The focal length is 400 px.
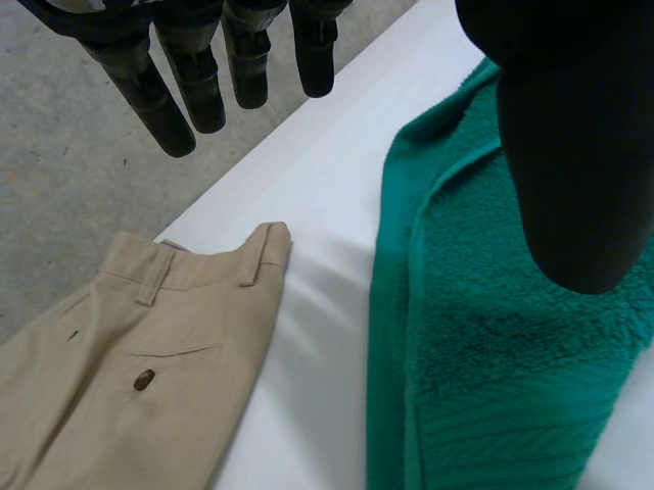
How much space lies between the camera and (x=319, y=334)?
226mm

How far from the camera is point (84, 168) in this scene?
19.41 inches

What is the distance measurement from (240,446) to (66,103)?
0.452m

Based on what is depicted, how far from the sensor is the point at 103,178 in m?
0.509

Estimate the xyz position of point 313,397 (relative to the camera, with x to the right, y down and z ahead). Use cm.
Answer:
(-0.7, 7.4, 19.8)

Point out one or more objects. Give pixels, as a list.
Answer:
- towel (491, 388)

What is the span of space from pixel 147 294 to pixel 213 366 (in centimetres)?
13.4

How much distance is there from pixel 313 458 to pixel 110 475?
111 mm

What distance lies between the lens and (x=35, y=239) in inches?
19.48

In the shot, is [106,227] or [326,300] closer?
[326,300]

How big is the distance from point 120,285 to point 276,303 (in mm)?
168

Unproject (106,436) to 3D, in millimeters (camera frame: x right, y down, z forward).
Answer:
(-131, 112, 235)

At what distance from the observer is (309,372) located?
0.690 ft

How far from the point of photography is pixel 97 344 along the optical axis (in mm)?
313

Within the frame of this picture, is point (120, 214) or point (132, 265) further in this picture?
point (120, 214)

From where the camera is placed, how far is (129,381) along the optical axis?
274mm

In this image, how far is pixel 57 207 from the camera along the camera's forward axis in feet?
1.620

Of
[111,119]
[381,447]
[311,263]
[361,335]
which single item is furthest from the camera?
[111,119]
